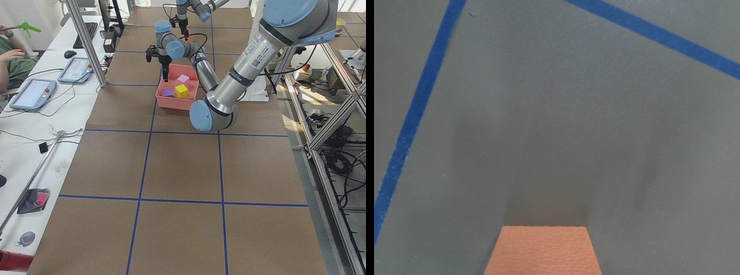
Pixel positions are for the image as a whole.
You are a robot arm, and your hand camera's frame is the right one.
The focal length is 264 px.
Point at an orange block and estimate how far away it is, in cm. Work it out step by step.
Position in the image: (542, 252)
Edges: (493, 250), (593, 250)
Span in the image = 593 - 493 = 100 px
True span: about 5.9 cm
Distance = focal length * true span / span in the image = 264 * 5.9 / 100 = 15.6 cm
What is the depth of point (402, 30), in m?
0.17
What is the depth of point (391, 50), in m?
0.17
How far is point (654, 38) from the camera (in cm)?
18.3
